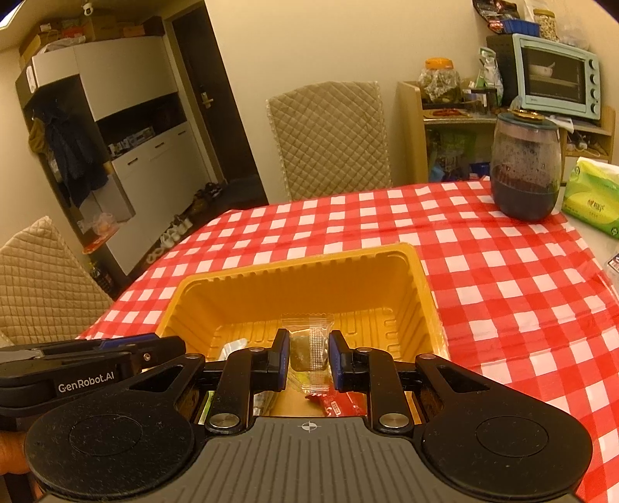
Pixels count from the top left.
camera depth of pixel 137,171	2.01 metres
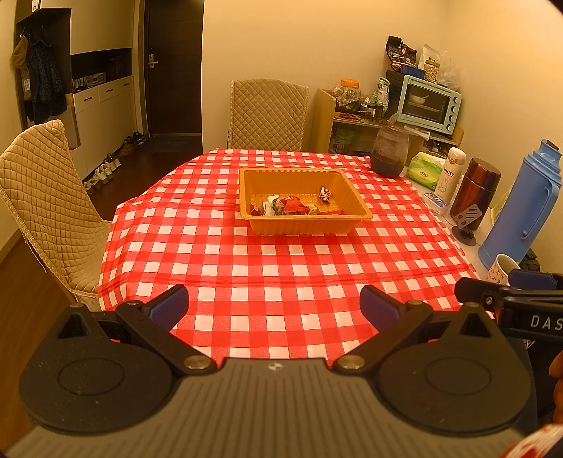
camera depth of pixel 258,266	0.48 metres
